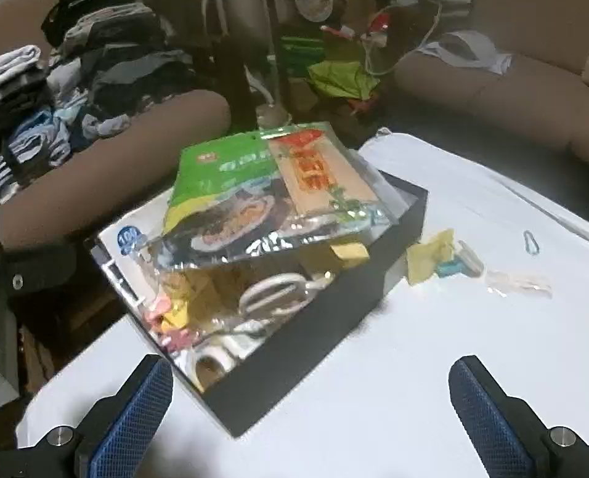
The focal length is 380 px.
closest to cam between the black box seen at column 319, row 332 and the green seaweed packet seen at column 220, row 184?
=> the black box
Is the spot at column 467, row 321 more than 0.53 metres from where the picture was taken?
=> nope
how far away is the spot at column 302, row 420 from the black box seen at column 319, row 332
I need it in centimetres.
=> around 9.6 centimetres
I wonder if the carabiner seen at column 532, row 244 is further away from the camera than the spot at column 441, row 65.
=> nope
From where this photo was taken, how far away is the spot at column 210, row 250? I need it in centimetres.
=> around 33.8 centimetres
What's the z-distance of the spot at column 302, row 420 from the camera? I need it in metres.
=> around 0.362 metres
